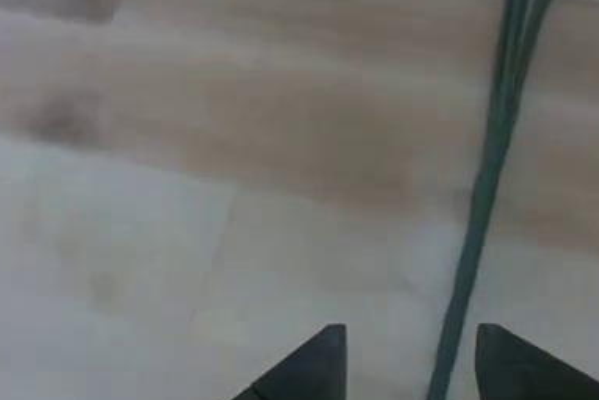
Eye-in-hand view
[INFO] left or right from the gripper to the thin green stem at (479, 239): Right.
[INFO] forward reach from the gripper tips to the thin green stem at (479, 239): 1.2 in.
